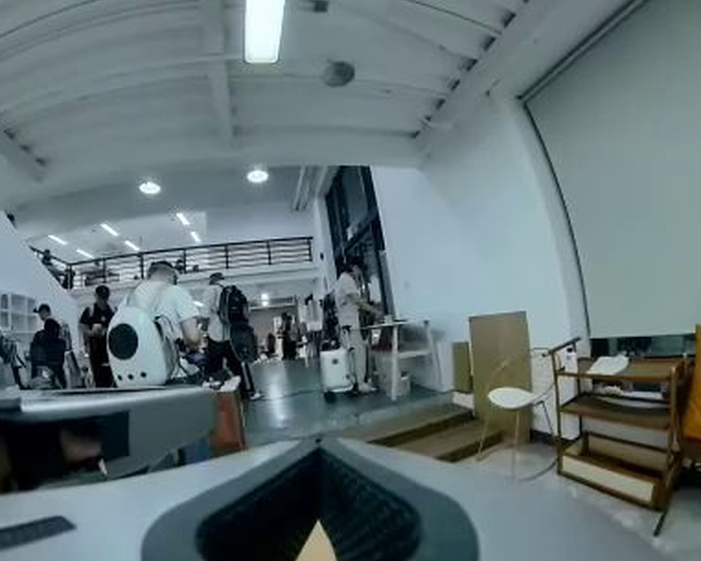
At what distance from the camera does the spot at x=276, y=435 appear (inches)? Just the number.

78.2

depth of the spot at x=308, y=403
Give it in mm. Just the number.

2735

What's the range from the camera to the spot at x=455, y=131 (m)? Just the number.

2.413

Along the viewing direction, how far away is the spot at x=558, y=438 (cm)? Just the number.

133.5

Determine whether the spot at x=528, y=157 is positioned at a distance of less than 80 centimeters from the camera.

No.

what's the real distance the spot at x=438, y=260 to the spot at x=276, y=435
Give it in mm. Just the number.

2276

